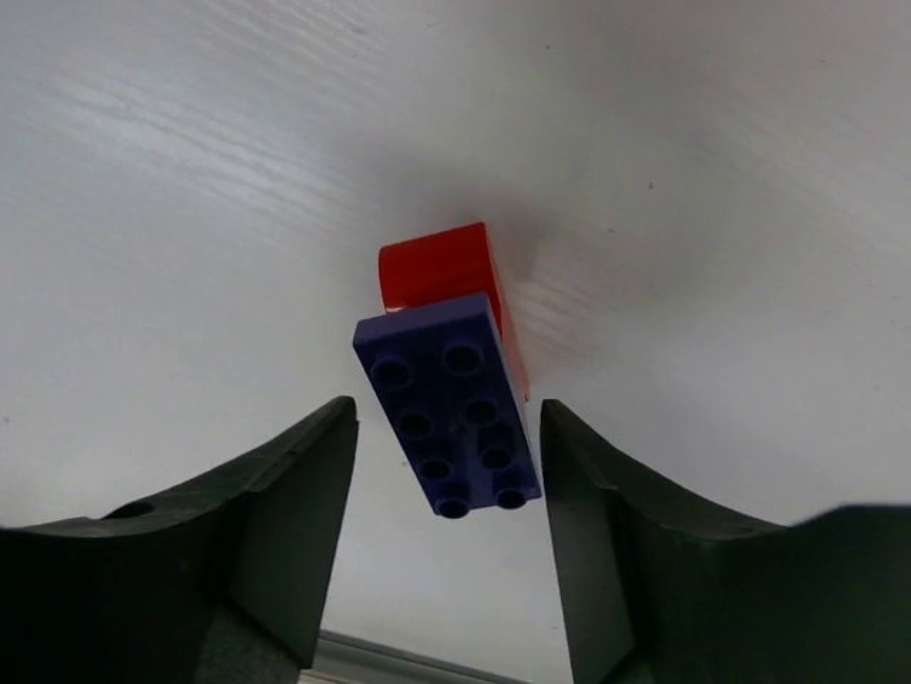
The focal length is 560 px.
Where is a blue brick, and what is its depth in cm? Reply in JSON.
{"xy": [432, 359], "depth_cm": 12.3}
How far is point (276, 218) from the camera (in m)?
0.16
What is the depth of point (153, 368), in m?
0.19
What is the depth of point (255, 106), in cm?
14.0
